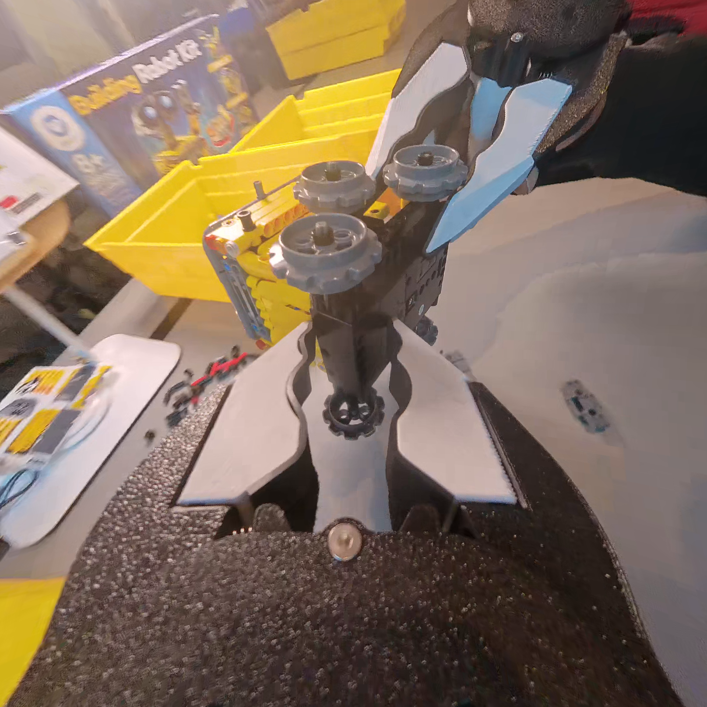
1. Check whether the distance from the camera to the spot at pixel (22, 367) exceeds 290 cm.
Nope.
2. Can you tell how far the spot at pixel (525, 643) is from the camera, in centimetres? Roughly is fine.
Approximately 4 cm.
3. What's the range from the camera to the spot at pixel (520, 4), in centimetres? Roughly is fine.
Approximately 15 cm.
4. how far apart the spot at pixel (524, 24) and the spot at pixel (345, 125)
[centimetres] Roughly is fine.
Approximately 47 cm.
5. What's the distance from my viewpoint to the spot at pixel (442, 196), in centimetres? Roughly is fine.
Approximately 14 cm.
